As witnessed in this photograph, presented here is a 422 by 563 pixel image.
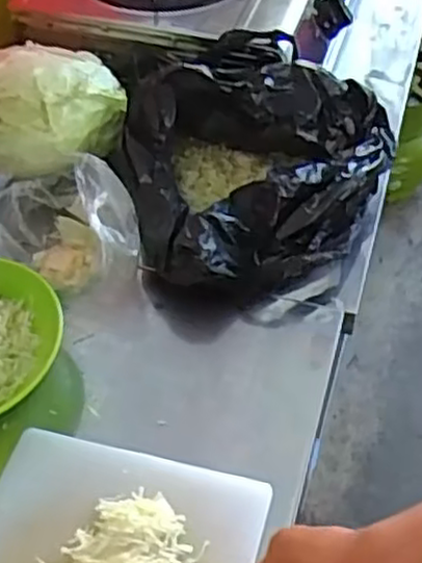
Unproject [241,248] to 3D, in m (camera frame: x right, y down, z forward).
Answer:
(0.029, -0.031, 0.701)

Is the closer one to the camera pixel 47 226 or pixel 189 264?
pixel 189 264

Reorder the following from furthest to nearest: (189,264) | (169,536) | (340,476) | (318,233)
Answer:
(340,476), (318,233), (189,264), (169,536)

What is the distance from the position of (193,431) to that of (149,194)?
0.23m

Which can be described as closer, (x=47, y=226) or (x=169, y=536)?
(x=169, y=536)

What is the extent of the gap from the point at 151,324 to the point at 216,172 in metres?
0.18

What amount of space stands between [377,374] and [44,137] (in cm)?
102.0

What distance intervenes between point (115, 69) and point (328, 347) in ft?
1.32

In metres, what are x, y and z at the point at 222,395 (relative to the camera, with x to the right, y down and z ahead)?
(0.011, 0.098, 0.641)

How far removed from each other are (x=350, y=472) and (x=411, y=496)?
0.12 m

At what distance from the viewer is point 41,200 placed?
0.74m

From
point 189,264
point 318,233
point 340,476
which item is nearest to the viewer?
point 189,264

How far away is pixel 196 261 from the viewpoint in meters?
0.66

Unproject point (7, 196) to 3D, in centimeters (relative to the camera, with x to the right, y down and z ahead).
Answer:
(-19.1, -8.0, 71.7)

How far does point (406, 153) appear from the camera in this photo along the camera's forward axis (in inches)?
68.44

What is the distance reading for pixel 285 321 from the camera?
69.9 centimetres

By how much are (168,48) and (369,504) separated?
0.93m

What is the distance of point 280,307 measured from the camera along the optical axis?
70.6 cm

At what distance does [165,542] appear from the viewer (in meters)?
0.55

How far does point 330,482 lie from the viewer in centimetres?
139.9

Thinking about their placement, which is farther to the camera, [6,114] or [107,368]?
[6,114]

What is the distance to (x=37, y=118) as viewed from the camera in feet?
2.39

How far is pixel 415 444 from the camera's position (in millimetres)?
1453
